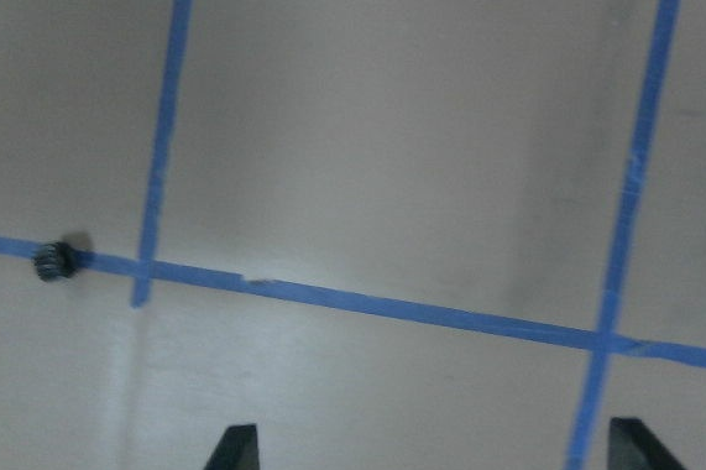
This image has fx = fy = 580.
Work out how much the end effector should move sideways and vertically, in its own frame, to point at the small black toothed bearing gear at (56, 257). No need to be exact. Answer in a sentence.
The gripper should go 190 mm left and 25 mm up.
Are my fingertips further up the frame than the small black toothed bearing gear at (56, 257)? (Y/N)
N.
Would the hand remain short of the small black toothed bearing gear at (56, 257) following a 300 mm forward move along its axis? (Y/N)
N
